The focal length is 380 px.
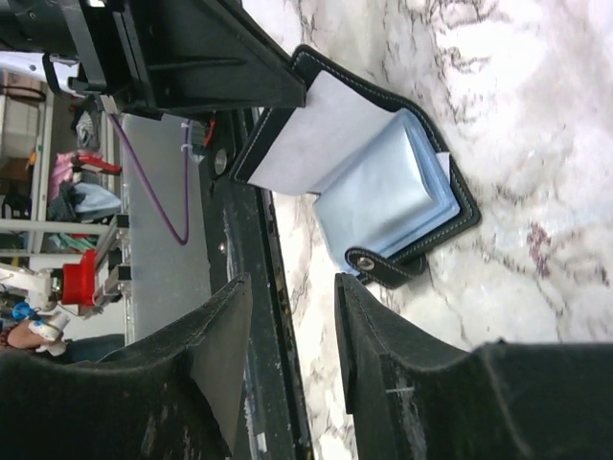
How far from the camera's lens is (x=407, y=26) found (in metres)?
0.243

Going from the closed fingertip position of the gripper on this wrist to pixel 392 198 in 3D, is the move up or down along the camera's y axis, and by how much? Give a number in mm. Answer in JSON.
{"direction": "up", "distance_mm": 40}

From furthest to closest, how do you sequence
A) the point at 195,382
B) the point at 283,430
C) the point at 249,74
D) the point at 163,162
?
the point at 163,162 → the point at 283,430 → the point at 249,74 → the point at 195,382

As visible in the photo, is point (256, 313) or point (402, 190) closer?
point (402, 190)

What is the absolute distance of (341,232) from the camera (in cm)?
26.0

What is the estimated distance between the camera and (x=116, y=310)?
1.267m

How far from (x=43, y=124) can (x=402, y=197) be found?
7.645ft

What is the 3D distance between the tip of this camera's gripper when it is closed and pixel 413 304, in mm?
109

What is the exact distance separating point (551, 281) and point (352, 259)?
97 millimetres

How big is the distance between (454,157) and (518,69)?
52 millimetres

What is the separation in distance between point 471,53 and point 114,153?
2.275 metres

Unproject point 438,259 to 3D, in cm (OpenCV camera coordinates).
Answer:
(7.5, 1.5, 21.8)

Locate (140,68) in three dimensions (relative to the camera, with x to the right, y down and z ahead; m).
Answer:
(-0.083, -0.081, 0.183)

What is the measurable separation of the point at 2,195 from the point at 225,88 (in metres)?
2.352

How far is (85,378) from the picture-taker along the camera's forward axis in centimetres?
4.2

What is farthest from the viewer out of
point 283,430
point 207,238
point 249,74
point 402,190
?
point 207,238

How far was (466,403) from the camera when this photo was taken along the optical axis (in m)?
0.035

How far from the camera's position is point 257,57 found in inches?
7.45

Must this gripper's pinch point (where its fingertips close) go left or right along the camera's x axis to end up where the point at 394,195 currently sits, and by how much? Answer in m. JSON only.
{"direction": "right", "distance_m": 0.056}

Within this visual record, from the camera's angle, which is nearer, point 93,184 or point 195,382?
point 195,382

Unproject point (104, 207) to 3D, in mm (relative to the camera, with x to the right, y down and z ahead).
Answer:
(-1055, -130, 1921)

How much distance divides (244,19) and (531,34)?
0.467 ft

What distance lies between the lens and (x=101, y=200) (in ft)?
6.300

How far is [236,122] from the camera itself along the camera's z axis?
0.425 m

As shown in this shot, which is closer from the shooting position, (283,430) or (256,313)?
(283,430)

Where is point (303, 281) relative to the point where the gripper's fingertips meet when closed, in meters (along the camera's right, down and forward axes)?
(0.000, 0.022, 0.170)

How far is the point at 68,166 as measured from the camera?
6.428 ft
